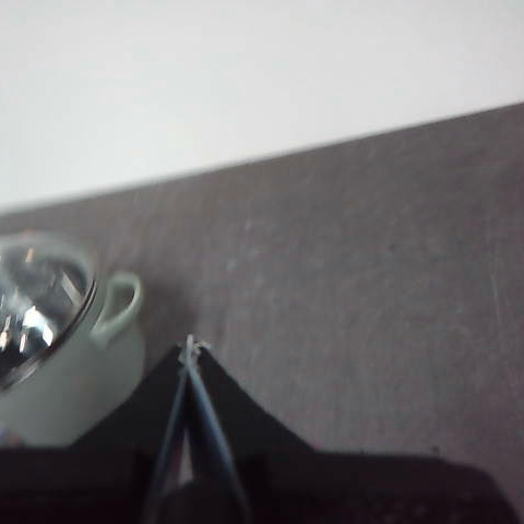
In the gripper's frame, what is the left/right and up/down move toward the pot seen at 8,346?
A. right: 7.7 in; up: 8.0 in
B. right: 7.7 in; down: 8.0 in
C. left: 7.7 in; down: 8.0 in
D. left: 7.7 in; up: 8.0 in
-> C
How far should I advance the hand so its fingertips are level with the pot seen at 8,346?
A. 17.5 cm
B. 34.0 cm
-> B
